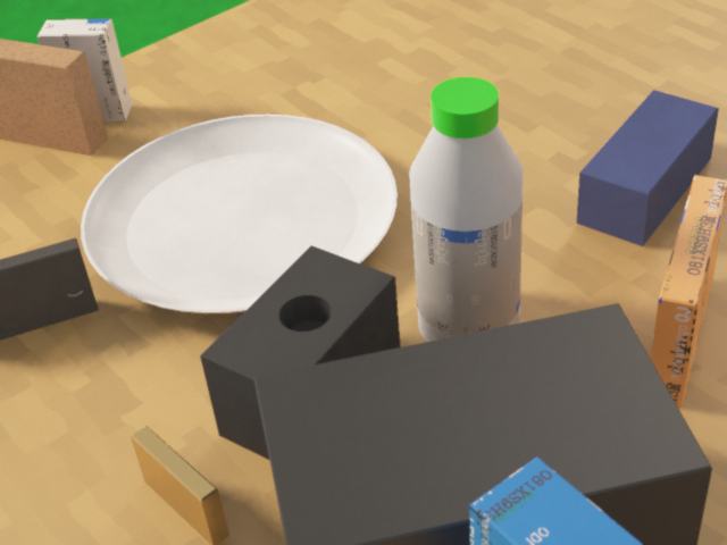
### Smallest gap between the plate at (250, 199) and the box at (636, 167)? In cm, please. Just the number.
10.1

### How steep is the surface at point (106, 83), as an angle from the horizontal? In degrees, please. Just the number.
90

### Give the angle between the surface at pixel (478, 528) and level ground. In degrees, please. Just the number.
90

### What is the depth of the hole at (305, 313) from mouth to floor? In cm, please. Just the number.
1.7

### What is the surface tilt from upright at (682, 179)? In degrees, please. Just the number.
0

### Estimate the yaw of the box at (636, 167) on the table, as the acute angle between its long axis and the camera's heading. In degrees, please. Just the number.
39

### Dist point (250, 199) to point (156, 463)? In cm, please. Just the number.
22.1

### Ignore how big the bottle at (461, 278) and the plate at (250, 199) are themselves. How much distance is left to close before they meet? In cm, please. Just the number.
3.7

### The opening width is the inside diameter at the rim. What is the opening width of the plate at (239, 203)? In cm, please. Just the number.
17.7

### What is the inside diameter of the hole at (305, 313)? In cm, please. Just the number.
2.5

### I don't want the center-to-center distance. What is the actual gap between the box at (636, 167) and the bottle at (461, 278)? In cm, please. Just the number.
7.2

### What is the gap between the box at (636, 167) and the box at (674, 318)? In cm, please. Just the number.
2.9

